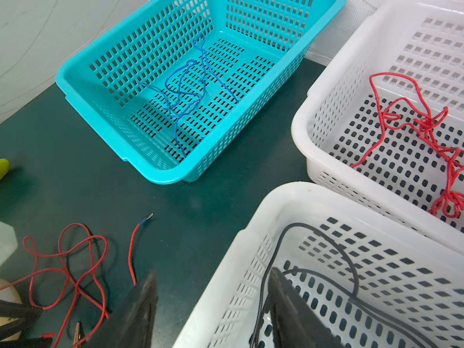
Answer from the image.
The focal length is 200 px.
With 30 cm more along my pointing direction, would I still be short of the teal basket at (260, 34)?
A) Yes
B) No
A
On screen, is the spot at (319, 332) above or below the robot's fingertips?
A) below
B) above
A
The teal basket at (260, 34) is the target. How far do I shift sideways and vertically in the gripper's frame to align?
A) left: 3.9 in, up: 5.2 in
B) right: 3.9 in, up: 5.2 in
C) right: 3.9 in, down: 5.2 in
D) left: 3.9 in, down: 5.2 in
B
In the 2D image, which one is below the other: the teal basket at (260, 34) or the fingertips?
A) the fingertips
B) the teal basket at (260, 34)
A
